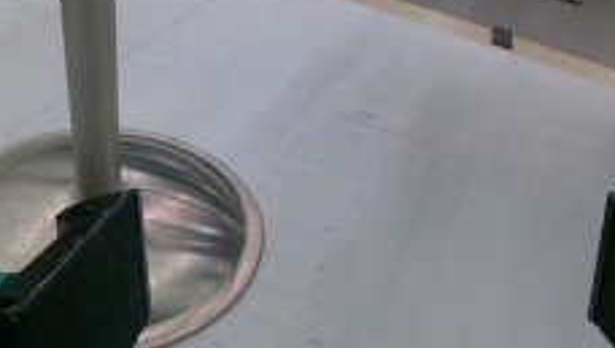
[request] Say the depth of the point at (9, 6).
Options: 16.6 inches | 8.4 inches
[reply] 16.6 inches
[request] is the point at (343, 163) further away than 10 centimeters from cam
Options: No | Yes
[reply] Yes
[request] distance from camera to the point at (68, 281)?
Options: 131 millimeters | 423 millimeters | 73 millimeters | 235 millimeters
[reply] 73 millimeters
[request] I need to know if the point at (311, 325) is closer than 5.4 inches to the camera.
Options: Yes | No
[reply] No
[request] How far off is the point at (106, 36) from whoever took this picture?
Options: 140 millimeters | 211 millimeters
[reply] 211 millimeters
